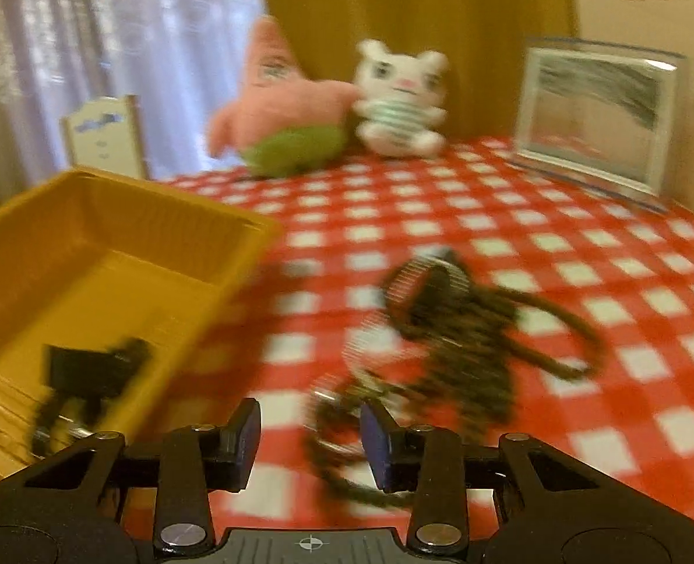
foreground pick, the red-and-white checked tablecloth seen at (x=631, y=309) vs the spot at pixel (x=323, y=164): the red-and-white checked tablecloth seen at (x=631, y=309)
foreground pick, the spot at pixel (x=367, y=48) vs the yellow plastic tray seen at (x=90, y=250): the yellow plastic tray seen at (x=90, y=250)
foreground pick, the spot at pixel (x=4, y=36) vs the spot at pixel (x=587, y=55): the spot at pixel (x=587, y=55)
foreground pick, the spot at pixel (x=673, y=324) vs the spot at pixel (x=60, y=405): the spot at pixel (x=60, y=405)
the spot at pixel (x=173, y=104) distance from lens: 57 inches
